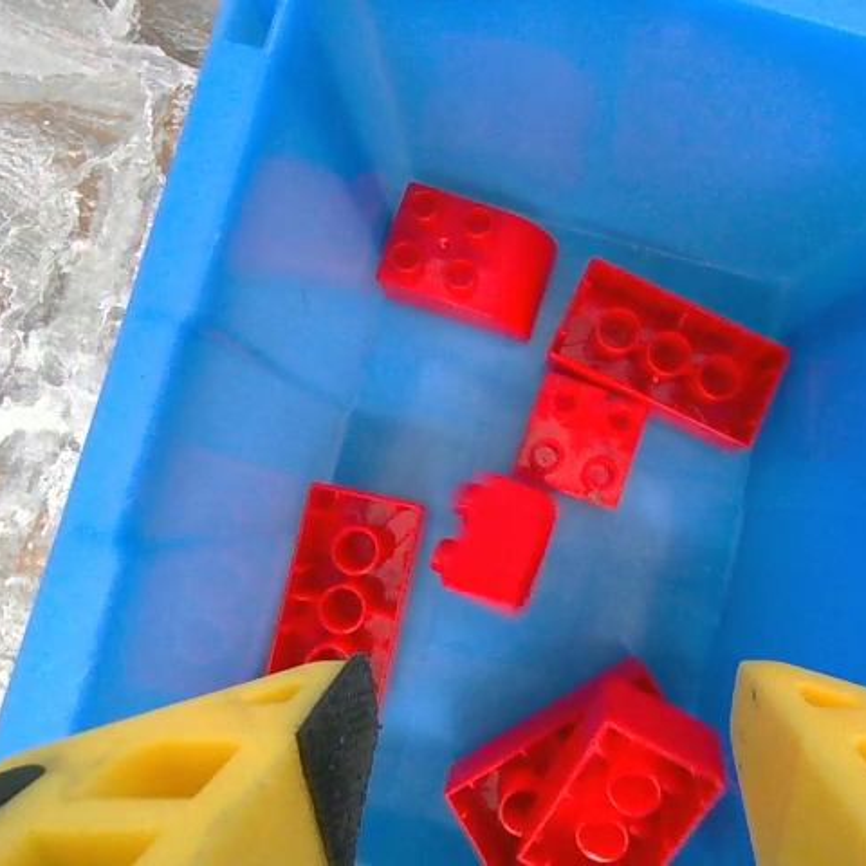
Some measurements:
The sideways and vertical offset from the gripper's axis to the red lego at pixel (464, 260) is 1 in to the left and 1 in up.
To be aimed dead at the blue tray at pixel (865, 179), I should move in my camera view up.
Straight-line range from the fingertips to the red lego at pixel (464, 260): 6 in.
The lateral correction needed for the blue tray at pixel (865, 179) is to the right.
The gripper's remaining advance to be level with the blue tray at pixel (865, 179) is 4 in.
